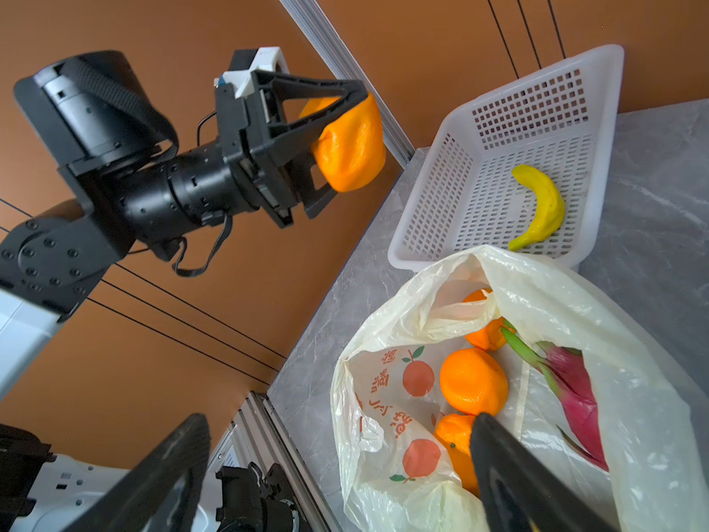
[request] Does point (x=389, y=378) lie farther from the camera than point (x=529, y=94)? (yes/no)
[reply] no
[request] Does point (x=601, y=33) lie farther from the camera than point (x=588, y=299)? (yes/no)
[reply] yes
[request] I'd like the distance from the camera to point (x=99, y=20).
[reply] about 47 centimetres
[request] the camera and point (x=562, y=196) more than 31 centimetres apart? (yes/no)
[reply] yes
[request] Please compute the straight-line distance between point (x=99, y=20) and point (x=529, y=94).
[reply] about 73 centimetres
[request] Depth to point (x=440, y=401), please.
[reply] about 41 centimetres
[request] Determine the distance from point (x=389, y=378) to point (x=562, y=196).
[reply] about 36 centimetres
